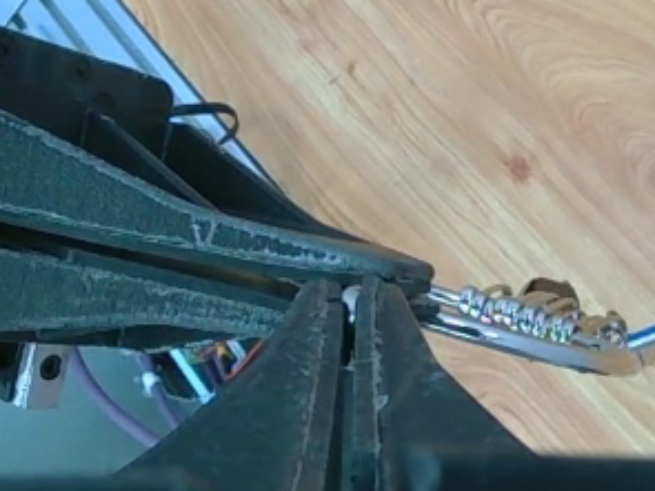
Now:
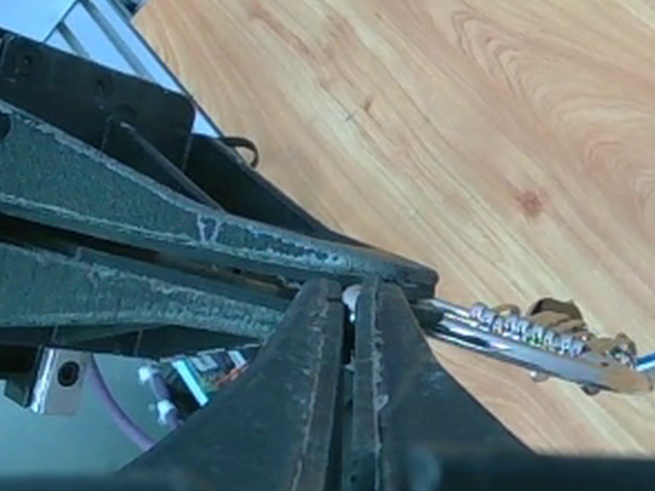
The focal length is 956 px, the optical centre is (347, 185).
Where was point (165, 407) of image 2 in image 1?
[150, 379]
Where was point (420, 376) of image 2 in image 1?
on the gripper
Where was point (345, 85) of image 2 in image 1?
[328, 47]
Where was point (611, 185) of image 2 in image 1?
[602, 148]
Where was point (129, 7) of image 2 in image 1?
out of view
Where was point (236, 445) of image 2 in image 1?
on the gripper
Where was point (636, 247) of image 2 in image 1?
[627, 212]
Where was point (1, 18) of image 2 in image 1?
out of view
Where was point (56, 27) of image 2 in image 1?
out of view
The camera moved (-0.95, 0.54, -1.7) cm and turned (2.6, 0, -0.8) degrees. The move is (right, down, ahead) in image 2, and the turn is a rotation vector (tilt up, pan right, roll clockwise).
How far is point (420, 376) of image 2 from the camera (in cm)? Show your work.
Match in image 1: it moves with the camera, so can't triangulate
Depth: about 10.0 cm
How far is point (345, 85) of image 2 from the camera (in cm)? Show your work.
Match in image 1: (328, 47)
Lens distortion: small
Corrected for the turn = (328, 47) rotated by (-2.6, 0, 0.8) degrees = (330, 91)
Disparity in x = 330 - 345 = -15 px
Pixels from centre = 330 - 347 = -17 px
Depth = (focal length * move right - pixels from centre * move ahead) / disparity = (956 * (-0.95) - (-17) * (-1.7)) / (-15) = (-908.2 - 28.9) / (-15) = -937.1 / (-15) = 62.5 cm
